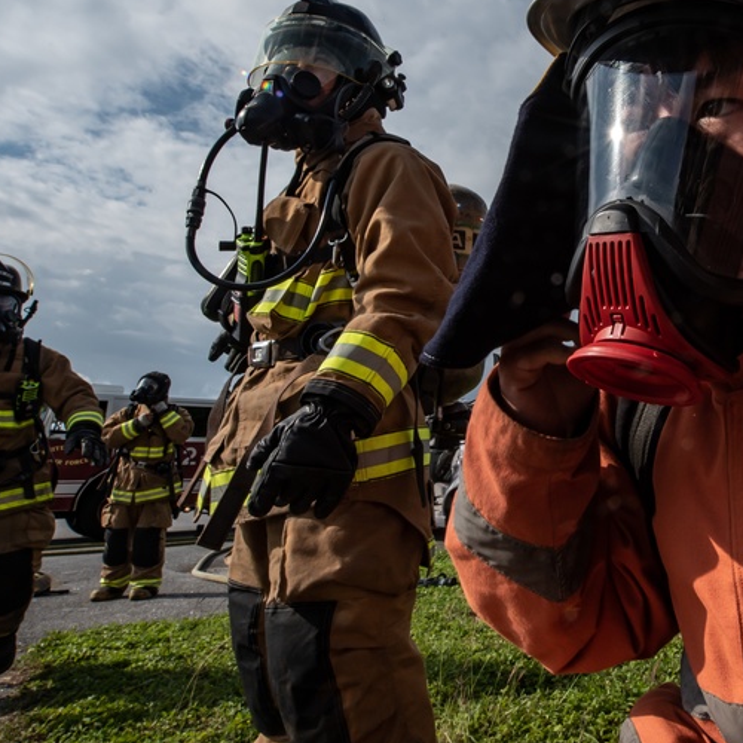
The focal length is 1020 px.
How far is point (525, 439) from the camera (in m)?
1.20
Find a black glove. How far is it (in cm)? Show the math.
Position in the image: (311, 453)
Opposite edges: (260, 514), (358, 397)
Span in pixels = sqrt((358 - 260)^2 + (514 - 397)^2) = 153 px
Real span ≈ 27.0 cm
Distance from the camera = focal length * real span / span in pixels = 1020 * 27.0 / 153 = 180.0 cm
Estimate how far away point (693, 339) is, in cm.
106.0
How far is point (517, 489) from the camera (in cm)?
121.8
